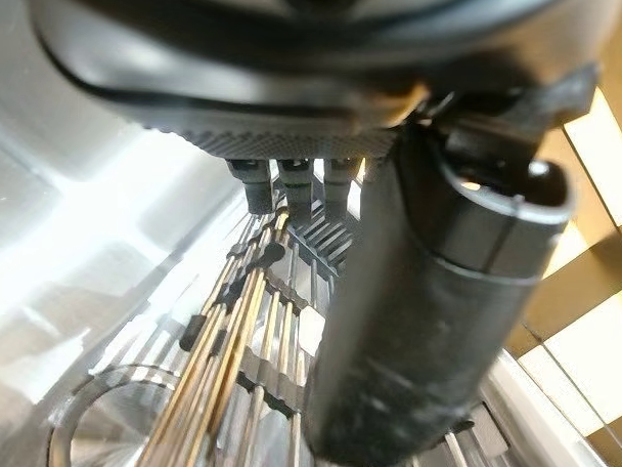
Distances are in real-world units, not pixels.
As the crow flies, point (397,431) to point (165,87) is 82 millimetres.
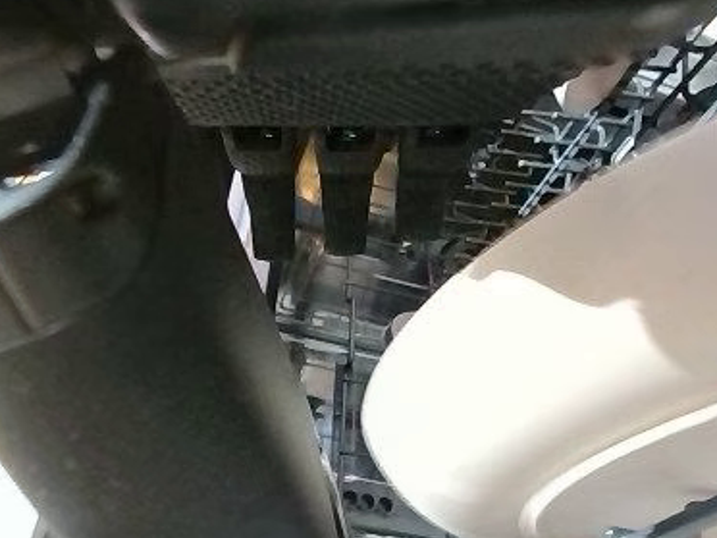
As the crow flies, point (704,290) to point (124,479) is 102 millimetres.
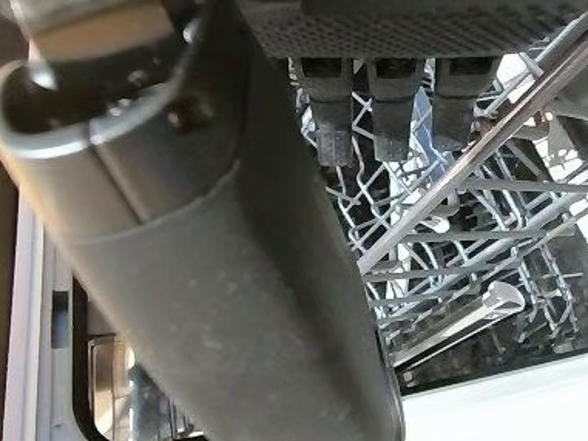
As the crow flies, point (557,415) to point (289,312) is 396 millimetres.
